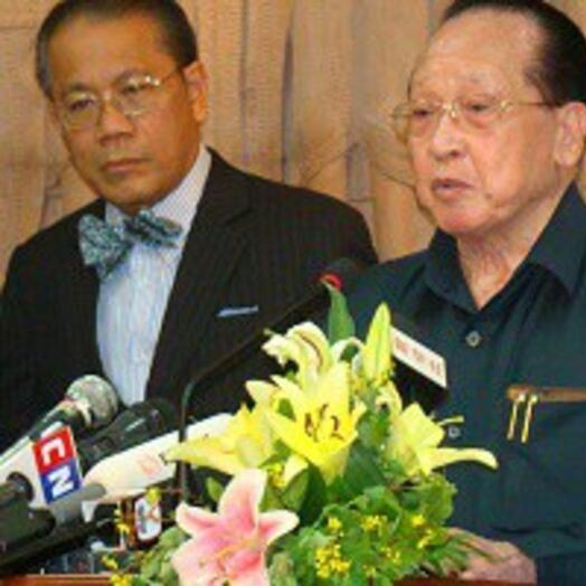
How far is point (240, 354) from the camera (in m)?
4.088
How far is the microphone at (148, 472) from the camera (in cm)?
412.4
